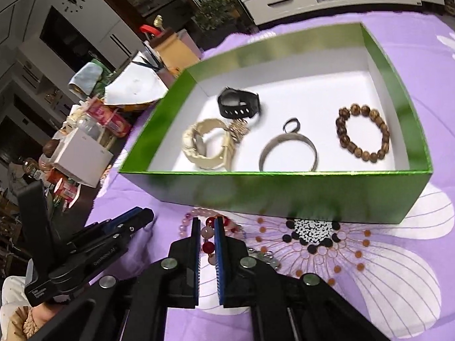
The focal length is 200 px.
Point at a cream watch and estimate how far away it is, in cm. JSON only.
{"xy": [194, 148], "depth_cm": 23.6}
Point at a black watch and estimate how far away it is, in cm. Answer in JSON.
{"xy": [229, 98], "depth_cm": 26.7}
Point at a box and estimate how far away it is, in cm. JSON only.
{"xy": [304, 74], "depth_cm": 23.8}
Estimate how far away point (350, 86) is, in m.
0.190
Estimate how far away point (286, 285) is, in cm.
6.6
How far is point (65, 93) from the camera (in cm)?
276.8
